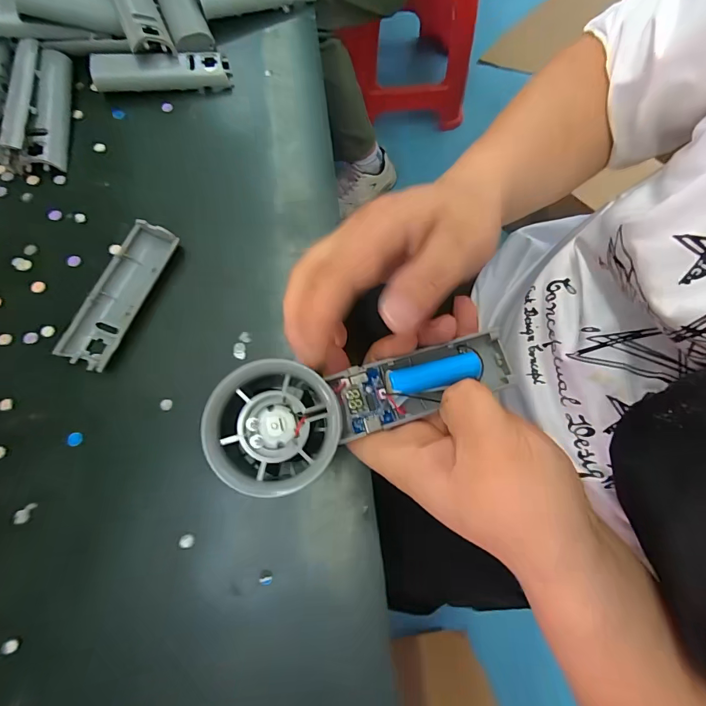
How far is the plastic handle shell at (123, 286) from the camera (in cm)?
27.9
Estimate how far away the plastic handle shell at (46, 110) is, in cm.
31.5
